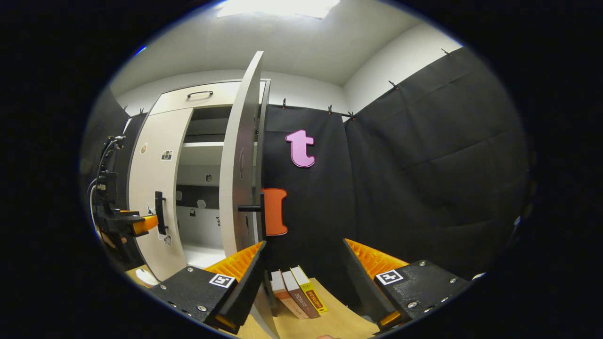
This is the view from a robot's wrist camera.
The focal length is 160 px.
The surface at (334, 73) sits one hundred seventy-two centimetres from the camera.
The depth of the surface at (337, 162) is one hundred eight centimetres.
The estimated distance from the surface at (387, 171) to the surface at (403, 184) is fifteen centimetres.
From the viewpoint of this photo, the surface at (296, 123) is one hundred eleven centimetres away.
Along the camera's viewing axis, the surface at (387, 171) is seventy-nine centimetres out.
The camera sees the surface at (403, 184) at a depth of sixty-seven centimetres.
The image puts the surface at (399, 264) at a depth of seven centimetres.
